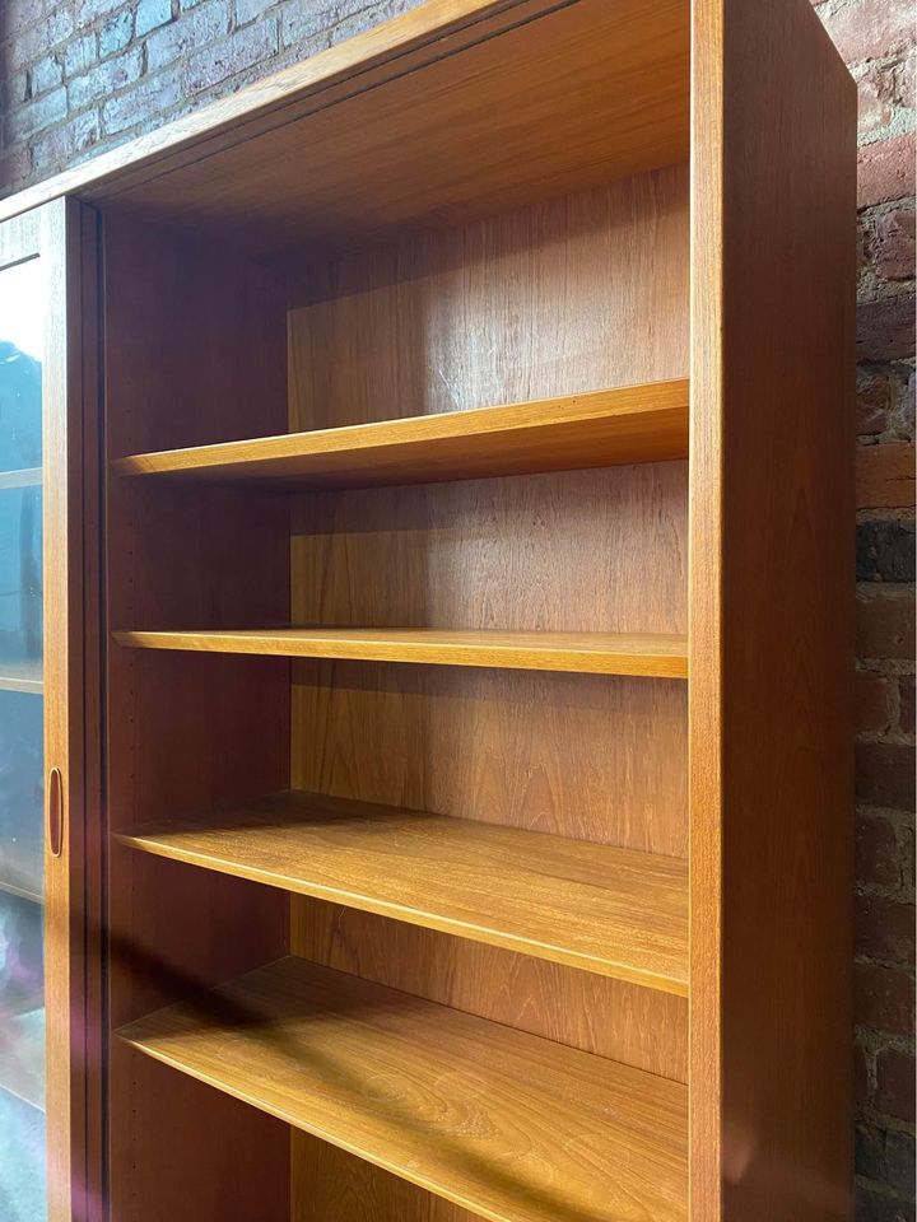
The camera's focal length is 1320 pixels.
What depth would a depth sensor at the camera report for the spot at pixel (875,1)? Round it. It's about 1.7 meters away.
Range to the empty shelf at pixel (451,446)? Round it. About 1.7 meters.
what is distance between the empty shelf at pixel (451,446) and the spot at pixel (78,974)
Round it. It comes to 1.0 meters.
What's the depth to the spot at pixel (897,395)? Round it. I'd say 1.7 meters.
Is the spot at pixel (78,974) less than 1 meter away from where the picture was taken? (yes/no) no
